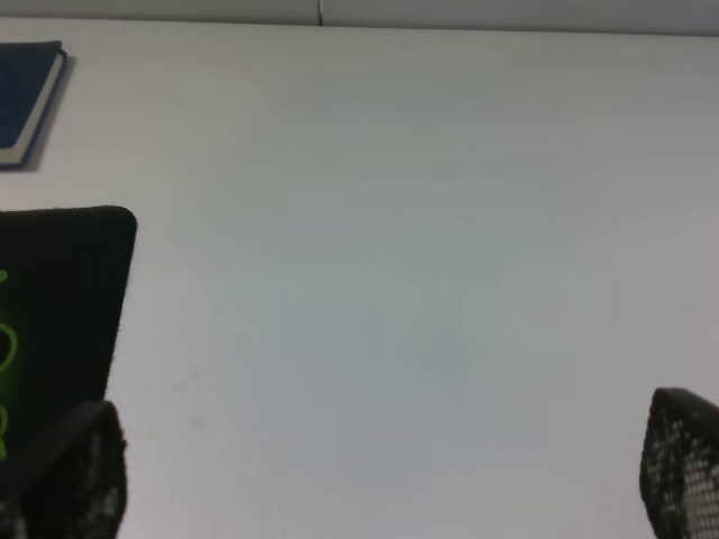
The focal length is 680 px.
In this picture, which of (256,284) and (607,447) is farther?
(256,284)

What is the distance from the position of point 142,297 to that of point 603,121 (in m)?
0.397

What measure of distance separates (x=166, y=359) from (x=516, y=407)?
0.215 meters

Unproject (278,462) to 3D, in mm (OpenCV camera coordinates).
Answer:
(-47, 108, 385)

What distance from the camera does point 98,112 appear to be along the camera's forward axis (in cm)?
58.0

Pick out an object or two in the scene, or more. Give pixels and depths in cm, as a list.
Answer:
- notebook (26, 102): 56.7 cm

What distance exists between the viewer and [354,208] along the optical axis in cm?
51.2

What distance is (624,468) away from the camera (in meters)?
0.385

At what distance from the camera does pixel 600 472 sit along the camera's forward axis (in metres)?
0.383

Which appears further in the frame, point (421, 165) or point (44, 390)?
point (421, 165)

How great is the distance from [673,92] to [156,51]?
1.529ft

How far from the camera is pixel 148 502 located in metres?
0.371

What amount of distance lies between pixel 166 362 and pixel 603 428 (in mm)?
265

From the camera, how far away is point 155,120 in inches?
22.63

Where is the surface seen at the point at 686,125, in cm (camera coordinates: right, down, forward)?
(27.2, -12.1, 57.7)

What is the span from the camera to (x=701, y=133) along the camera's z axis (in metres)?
0.571

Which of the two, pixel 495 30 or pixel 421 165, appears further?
pixel 495 30

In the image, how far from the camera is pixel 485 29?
26.29 inches
